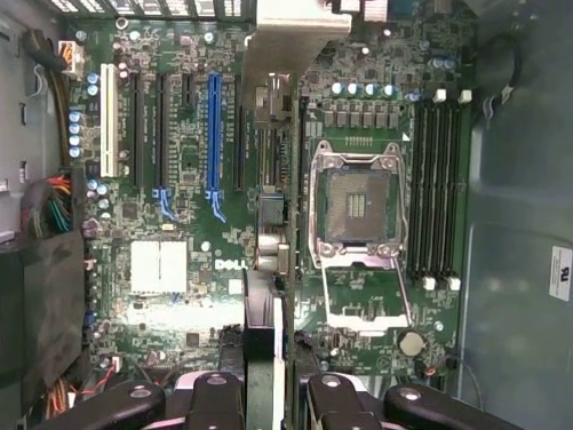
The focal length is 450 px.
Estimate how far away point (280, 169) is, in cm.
35.9
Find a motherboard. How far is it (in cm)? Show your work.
Location: (184, 169)
Opposite edges: (89, 183), (465, 193)
Size in the image = sqrt((465 - 89)**2 + (193 - 183)**2) = 376 px
Real size ~ 30.2 cm
Distance = focal length * real size / size in the image = 450 * 30.2 / 376 = 36.1 cm
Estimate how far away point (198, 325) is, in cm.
37.0
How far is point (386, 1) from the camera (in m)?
0.325
